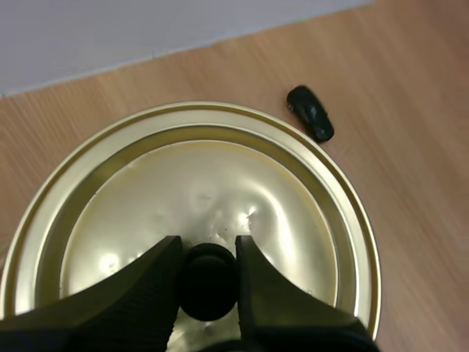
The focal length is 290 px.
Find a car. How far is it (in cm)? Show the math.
Pixel: (310, 113)
Endpoints: (293, 89), (329, 139)
Span in pixels = √((329 − 293)² + (139 − 89)²) = 62 px
True span ≈ 6.7 cm
Distance from the camera = focal length × true span ÷ span in pixels = 290 × 6.7 ÷ 62 = 31.3 cm
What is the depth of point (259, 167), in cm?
15.5
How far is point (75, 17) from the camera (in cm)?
28.8
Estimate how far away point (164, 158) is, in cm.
15.1
